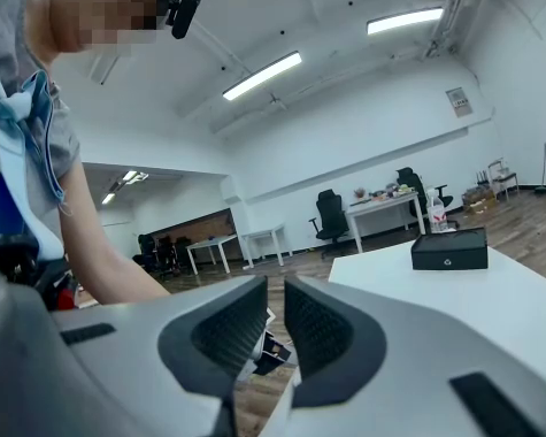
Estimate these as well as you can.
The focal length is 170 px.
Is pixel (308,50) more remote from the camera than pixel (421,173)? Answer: No
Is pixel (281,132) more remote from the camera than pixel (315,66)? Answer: Yes
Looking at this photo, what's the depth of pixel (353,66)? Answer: 203 cm
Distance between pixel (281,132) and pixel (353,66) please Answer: 177 cm
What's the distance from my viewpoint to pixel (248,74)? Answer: 196 cm
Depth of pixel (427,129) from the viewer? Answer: 211 cm
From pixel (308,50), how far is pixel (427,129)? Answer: 235 cm
